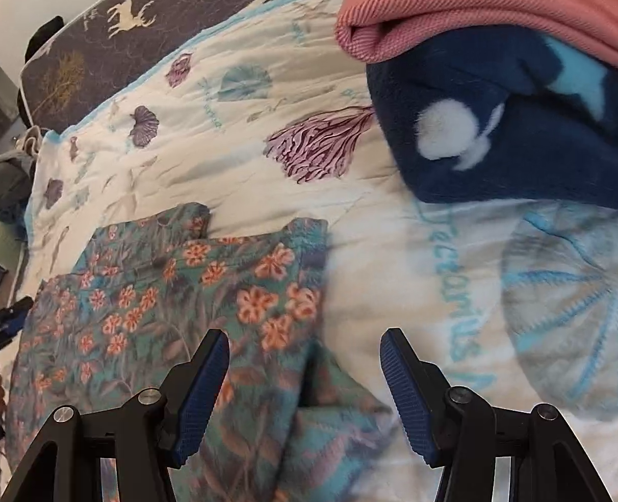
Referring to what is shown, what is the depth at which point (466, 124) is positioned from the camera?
123 millimetres

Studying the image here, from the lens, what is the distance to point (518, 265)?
123 millimetres

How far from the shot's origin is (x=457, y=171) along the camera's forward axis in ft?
0.457

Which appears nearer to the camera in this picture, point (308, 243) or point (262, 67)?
point (308, 243)

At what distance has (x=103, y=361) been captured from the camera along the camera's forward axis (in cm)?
18.9

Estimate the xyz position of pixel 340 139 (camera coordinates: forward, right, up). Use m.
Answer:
(0.218, 0.023, 0.081)

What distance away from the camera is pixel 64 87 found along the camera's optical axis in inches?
31.32

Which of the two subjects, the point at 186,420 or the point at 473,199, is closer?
the point at 186,420

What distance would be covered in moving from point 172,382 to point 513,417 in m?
0.099

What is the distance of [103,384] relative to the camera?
6.94 inches

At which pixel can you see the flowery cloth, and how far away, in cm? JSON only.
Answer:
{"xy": [201, 303], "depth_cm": 17.5}

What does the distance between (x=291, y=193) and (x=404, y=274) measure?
9.5 cm

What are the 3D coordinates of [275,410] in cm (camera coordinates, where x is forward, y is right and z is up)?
(11.6, -1.3, -6.4)

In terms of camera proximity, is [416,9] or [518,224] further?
[518,224]

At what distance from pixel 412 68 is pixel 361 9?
34 mm

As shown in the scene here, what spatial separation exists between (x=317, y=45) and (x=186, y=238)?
40.8 cm

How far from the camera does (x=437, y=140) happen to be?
5.17 inches

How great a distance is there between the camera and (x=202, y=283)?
0.184m
